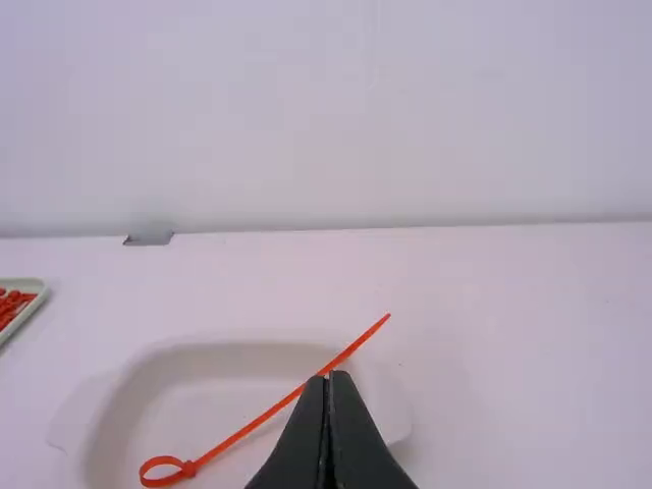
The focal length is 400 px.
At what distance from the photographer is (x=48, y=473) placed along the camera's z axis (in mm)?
278

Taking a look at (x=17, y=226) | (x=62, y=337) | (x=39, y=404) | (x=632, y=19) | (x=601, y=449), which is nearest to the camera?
(x=601, y=449)

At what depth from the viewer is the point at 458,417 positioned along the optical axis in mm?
310

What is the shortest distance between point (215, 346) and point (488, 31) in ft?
1.540

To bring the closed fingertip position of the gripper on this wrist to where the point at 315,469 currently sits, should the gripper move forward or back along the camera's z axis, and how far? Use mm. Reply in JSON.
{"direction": "back", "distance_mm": 38}

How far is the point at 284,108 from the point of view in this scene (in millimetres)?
516

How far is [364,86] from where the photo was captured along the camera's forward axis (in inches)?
19.83

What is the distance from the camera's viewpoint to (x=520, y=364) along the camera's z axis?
1.165 ft

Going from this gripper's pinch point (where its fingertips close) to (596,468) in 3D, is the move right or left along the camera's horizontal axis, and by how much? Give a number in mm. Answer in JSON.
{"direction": "right", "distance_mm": 185}

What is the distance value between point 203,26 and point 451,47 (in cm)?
29.9

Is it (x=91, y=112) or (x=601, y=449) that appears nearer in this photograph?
(x=601, y=449)

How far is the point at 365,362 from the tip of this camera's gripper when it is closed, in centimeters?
22.6

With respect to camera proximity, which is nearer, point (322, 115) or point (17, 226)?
point (322, 115)

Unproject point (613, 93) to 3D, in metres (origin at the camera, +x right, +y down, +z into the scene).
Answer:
(0.372, -0.202, 0.513)

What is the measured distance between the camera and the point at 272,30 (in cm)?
47.1

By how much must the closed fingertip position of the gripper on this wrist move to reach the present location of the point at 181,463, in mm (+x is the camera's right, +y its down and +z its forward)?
(-101, 113, 178)

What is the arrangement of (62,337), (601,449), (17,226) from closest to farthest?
1. (601,449)
2. (62,337)
3. (17,226)

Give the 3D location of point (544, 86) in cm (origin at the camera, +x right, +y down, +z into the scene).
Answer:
(27.8, -20.9, 50.7)

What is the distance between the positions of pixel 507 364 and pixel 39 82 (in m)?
0.626

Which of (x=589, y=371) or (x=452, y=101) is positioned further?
(x=452, y=101)

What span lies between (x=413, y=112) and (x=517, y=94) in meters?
0.135

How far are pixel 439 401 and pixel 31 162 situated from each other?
0.600 metres

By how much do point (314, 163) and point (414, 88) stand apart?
0.161 meters

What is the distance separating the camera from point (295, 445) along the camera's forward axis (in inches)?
2.43

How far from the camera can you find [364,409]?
74 millimetres

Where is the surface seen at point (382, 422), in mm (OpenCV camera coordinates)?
(37, 116, 267)

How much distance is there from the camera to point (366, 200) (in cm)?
58.0
